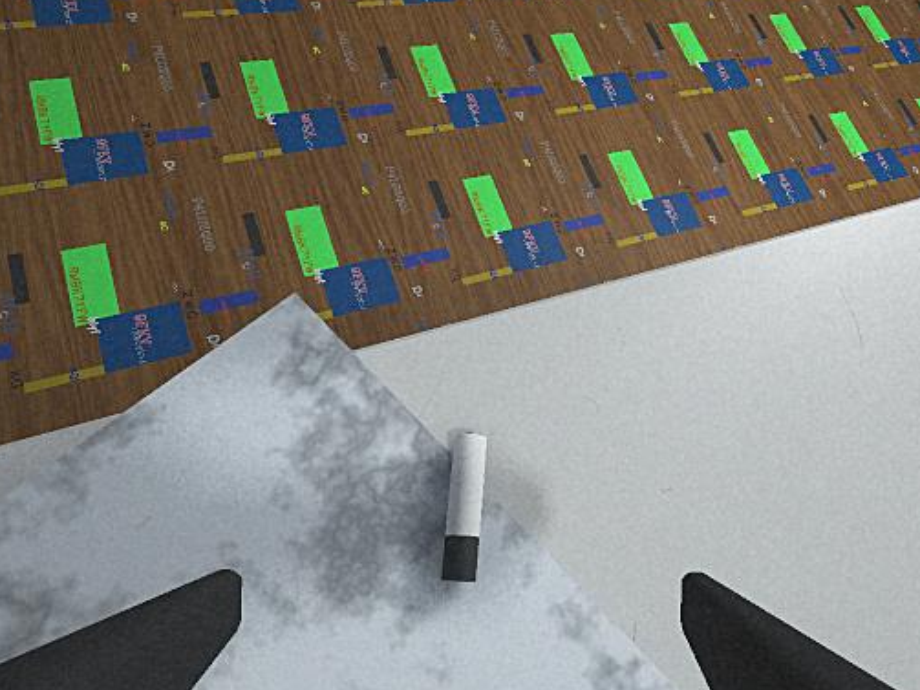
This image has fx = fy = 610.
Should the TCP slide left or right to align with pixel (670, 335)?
right
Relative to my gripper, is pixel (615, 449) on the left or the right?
right
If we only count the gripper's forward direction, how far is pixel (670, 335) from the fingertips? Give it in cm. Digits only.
11.6
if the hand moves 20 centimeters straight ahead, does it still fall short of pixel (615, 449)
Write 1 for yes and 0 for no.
0
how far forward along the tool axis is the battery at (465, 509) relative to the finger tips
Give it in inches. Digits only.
2.4
